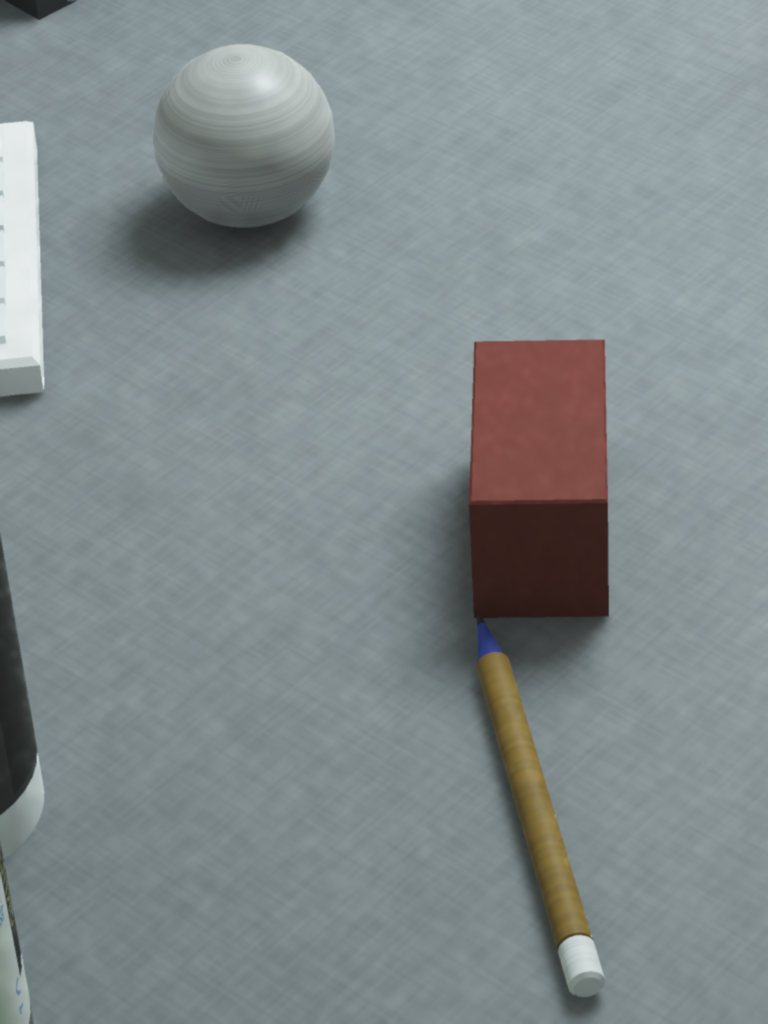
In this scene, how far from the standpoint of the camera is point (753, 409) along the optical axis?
922 millimetres

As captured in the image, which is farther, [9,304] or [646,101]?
[646,101]

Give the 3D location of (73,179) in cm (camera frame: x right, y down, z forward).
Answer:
(-10.1, -10.8, 103.0)

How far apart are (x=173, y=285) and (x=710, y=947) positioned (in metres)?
0.31

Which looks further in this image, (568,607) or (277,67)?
(277,67)

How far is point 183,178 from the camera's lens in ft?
3.20

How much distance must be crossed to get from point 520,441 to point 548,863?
127 mm

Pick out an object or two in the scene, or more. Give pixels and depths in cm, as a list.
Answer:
- ball [243,136]: 96.5 cm

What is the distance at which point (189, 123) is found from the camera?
969mm

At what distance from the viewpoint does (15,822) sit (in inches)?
31.44

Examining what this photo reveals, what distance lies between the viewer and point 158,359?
0.95 m

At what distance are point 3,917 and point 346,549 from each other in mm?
205

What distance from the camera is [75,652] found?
2.816ft

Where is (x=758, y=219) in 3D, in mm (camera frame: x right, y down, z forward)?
(117, -91, 994)

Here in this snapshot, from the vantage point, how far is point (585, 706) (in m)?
0.83

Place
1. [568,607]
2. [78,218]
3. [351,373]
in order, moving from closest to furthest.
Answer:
[568,607]
[351,373]
[78,218]

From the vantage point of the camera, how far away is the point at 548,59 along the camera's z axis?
3.511ft

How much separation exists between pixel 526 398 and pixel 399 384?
0.271 ft
